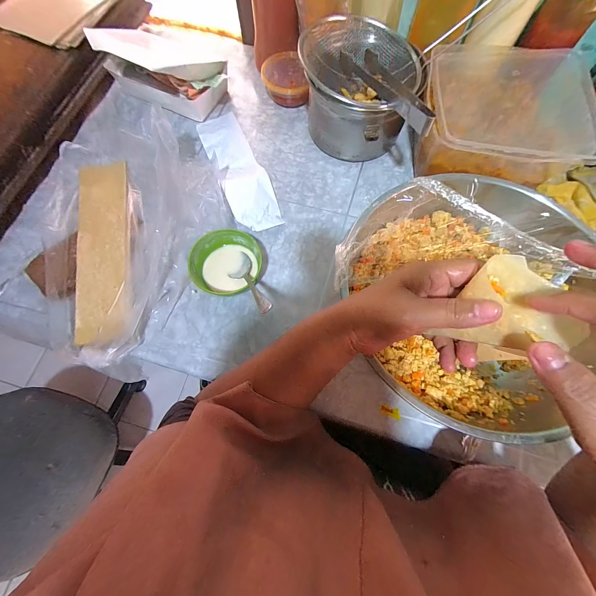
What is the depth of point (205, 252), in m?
0.347
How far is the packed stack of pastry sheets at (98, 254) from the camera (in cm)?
38.8
